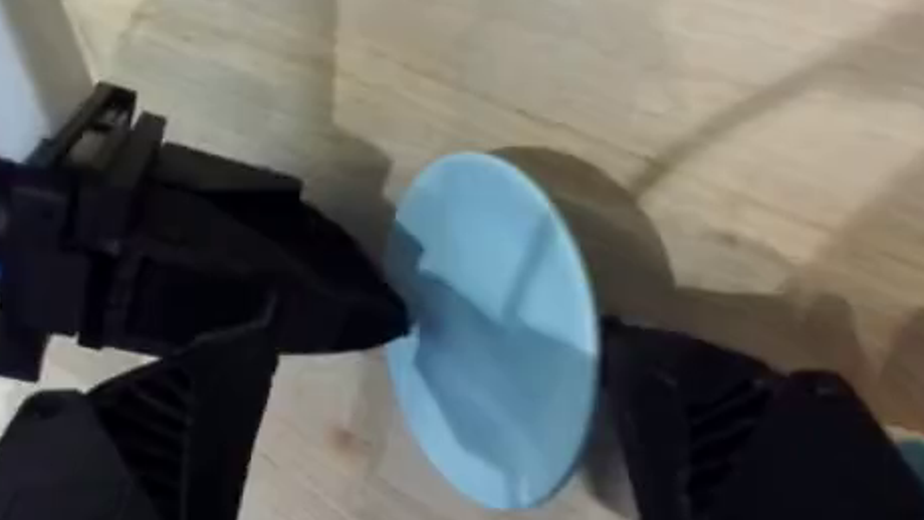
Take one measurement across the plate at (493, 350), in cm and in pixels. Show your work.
Physical size: about 11.3 cm
Edges: (490, 154), (497, 506)
Apparent size = sqrt((497 - 490)^2 + (506 - 154)^2) = 352 px
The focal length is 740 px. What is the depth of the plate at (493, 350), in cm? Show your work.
Depth = focal length * physical size / apparent size = 740 * 11.3 / 352 = 23.8 cm
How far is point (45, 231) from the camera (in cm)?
18.8
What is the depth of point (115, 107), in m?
0.237
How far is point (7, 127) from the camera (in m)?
0.196
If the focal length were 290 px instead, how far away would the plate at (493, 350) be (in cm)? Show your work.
Depth = focal length * physical size / apparent size = 290 * 11.3 / 352 = 9.3 cm
